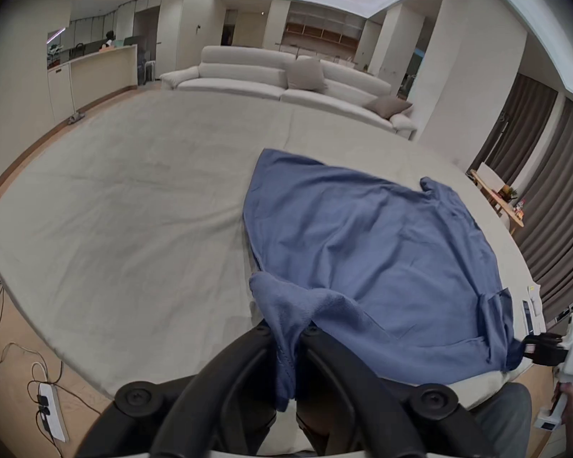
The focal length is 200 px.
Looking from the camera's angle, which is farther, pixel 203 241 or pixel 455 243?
pixel 455 243

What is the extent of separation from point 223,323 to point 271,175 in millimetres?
278

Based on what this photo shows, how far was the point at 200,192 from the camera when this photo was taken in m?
0.317

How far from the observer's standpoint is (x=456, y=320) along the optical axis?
8.06 inches

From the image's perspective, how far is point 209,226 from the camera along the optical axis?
0.277 m

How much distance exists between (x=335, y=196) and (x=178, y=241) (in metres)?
0.283

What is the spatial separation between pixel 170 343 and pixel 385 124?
2.108 m

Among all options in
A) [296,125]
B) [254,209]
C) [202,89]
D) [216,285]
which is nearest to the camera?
[216,285]

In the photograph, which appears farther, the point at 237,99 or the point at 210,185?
the point at 237,99

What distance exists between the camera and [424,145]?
5.132 feet

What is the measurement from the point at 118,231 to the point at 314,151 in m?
0.467

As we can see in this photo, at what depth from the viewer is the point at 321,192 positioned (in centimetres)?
37.8

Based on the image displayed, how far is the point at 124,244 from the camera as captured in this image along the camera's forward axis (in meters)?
0.225

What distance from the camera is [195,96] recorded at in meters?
0.733

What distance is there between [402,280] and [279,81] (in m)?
2.374

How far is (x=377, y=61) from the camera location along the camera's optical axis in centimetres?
259.0

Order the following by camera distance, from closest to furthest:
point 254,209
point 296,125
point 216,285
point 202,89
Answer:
point 216,285
point 254,209
point 296,125
point 202,89

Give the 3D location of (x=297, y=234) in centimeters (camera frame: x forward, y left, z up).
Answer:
(30.2, -1.6, -0.8)

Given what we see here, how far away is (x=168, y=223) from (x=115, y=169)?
0.230 m

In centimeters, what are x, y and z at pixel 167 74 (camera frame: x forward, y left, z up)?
(145.9, 123.8, 160.4)

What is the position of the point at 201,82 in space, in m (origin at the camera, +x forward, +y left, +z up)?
(1.626, 0.885, 1.520)

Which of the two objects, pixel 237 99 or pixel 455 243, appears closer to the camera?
pixel 455 243

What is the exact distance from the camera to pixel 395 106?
64.12 inches
